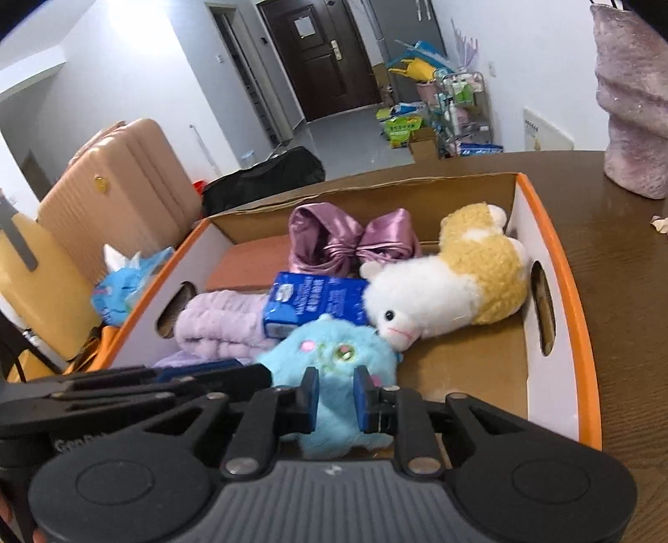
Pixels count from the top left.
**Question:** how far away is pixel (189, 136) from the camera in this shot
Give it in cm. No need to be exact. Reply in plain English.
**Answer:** Pixel (189, 136) sits 221 cm from the camera.

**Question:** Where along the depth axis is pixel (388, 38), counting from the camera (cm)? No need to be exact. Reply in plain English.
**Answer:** Pixel (388, 38) sits 183 cm from the camera.

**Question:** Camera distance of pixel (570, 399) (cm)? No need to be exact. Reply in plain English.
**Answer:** The distance from the camera to pixel (570, 399) is 10 cm.

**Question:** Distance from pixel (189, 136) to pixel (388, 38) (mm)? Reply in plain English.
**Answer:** The vector from pixel (388, 38) to pixel (189, 136) has a length of 1886 mm.

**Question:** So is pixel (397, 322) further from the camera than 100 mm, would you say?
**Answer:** Yes.

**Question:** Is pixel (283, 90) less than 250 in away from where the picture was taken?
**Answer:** Yes.

